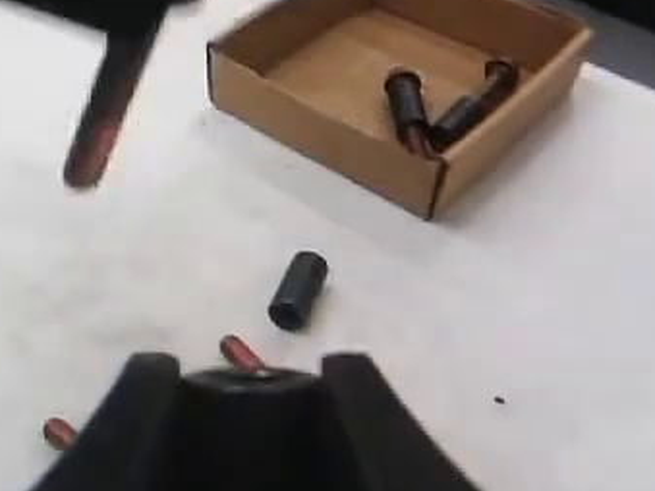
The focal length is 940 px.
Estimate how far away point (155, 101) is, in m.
0.541
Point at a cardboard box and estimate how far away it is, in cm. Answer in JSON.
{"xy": [298, 72], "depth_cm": 56.2}
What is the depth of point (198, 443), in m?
0.104
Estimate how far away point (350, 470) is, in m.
0.093
